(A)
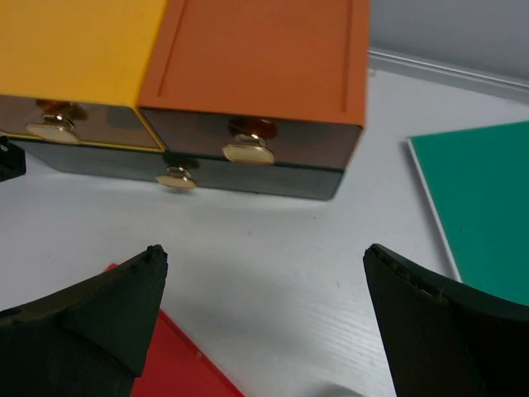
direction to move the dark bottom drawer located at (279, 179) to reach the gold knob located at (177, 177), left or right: left
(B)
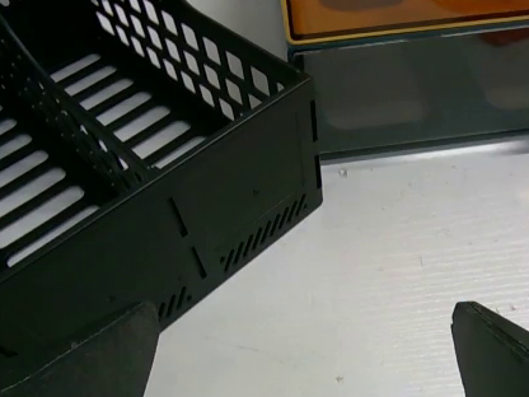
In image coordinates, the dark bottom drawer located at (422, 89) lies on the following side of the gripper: right.
